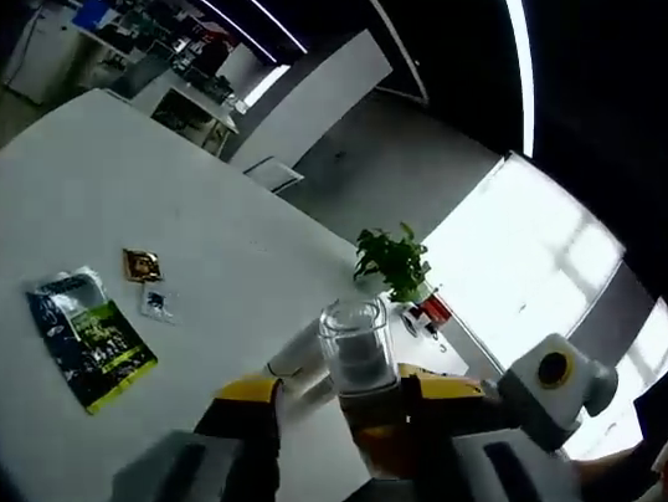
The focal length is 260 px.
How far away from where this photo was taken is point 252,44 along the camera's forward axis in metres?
4.437

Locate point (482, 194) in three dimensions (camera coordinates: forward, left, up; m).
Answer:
(2.485, -1.614, 0.629)

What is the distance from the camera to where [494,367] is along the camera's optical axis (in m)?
1.861

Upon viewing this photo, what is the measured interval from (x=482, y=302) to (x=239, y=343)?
7.966 feet

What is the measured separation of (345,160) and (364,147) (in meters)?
0.328

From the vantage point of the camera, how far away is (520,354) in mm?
1813

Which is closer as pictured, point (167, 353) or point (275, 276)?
point (167, 353)

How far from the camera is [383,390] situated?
9.3 cm

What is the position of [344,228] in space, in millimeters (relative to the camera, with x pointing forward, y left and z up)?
(3204, -128, 282)

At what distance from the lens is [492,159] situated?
2460 millimetres

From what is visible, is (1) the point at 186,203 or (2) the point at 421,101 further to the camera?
(2) the point at 421,101

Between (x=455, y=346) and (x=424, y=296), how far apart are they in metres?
0.827

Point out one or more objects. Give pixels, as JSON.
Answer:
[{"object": "worktop", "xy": [93, 195]}, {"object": "foil sachet", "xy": [90, 338]}]

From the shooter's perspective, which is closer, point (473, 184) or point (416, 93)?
point (473, 184)

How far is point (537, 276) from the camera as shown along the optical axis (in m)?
1.945

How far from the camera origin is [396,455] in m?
0.085

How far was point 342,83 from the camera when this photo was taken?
2607 mm

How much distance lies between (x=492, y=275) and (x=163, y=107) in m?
4.578
